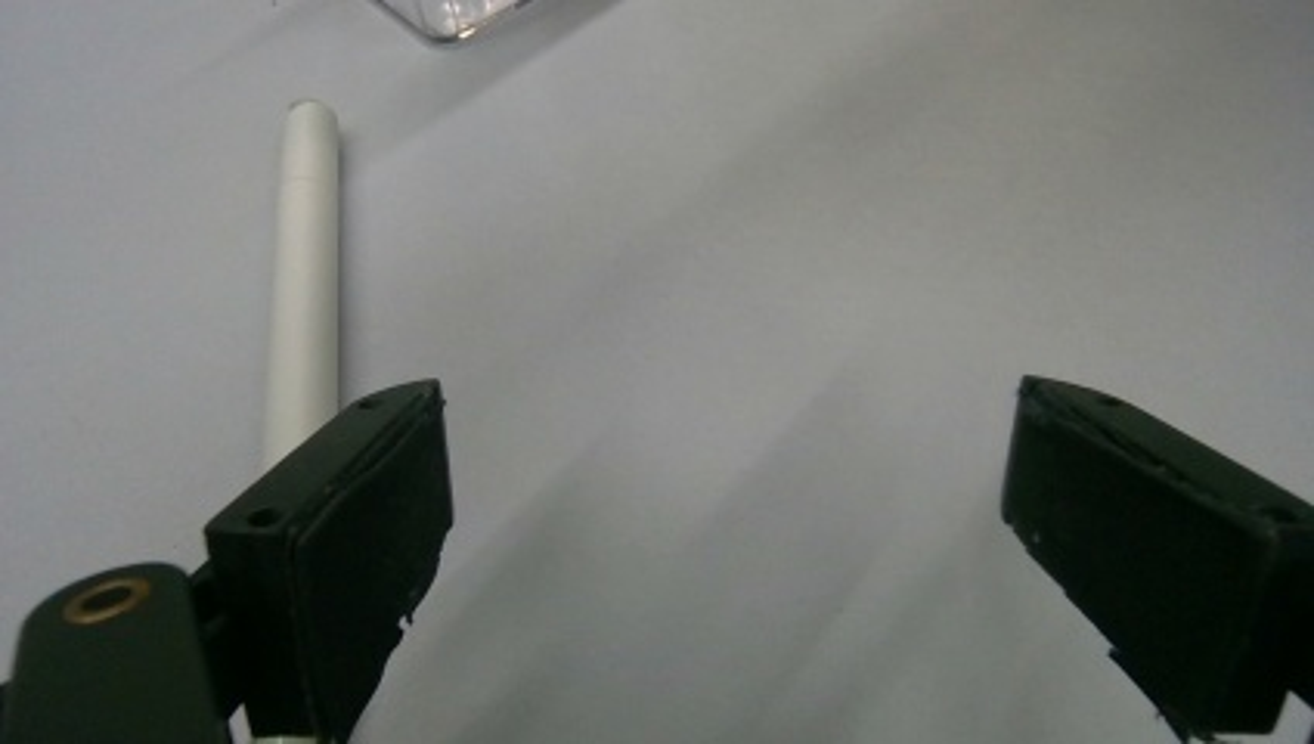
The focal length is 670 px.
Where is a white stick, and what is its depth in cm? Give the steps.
Position in the image: (299, 404)
Edge pixels: (272, 282), (334, 285)
Apparent size = √((334 - 272)² + (285 - 282)²) = 62 px
Physical size ≈ 1.2 cm
Depth = focal length × physical size / apparent size = 670 × 1.2 / 62 = 13.0 cm
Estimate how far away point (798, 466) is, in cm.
12.9
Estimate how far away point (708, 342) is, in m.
0.14
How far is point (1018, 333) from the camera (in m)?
0.14
